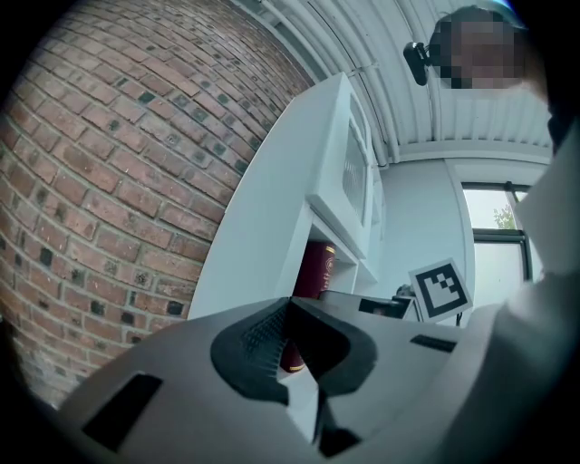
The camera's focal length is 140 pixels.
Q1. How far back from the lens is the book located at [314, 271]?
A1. 8.1 inches

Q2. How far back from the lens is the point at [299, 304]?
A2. 3.7 inches

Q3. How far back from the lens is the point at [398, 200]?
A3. 44.5 inches

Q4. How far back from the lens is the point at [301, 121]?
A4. 10.9 inches

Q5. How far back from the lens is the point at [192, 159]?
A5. 11.7 inches

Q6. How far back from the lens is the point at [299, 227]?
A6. 6.0 inches

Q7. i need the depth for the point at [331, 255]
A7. 8.6 inches

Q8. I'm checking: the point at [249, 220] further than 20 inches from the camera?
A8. nope

